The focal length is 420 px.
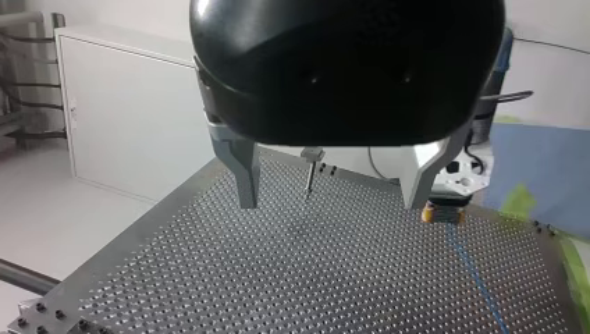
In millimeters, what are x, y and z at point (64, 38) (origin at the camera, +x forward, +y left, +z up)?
(1732, 960, 579)

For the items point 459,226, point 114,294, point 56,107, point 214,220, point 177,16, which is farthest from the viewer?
point 56,107

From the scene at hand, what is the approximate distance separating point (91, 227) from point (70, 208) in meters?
0.183

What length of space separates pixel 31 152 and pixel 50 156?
111mm

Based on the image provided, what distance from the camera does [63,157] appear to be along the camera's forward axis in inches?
89.19

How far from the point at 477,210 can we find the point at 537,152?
0.777 ft

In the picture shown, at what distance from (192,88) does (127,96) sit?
1.045 ft

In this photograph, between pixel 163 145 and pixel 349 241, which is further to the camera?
pixel 163 145

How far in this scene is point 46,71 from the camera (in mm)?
2082

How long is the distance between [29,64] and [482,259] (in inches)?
87.11

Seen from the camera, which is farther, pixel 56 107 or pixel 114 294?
pixel 56 107

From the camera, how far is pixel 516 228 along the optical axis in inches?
38.28

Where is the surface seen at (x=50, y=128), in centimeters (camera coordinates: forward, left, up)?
(223.8, 131.3, 27.1)

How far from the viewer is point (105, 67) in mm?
1740

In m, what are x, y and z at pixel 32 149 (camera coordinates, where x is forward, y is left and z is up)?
(2.290, 1.442, 0.165)

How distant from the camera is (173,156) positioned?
1850mm

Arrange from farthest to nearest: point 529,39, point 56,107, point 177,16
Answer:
point 56,107 → point 177,16 → point 529,39

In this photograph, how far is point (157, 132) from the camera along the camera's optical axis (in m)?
1.817

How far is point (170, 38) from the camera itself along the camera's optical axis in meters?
1.875

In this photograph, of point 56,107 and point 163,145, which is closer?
point 163,145

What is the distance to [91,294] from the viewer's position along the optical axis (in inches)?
24.10

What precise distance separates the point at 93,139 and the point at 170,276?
1499 millimetres

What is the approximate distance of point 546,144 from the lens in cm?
106.4
